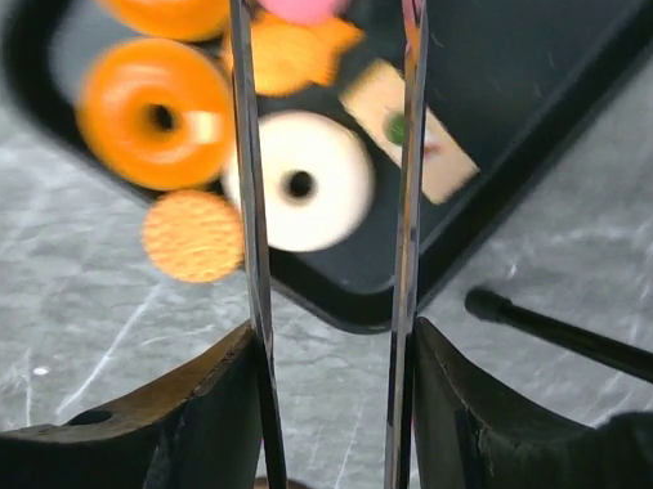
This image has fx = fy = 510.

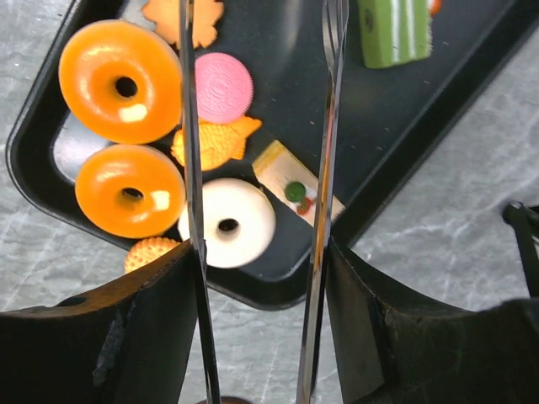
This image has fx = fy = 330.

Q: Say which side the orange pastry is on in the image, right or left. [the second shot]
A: left
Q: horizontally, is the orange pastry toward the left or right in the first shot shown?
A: left
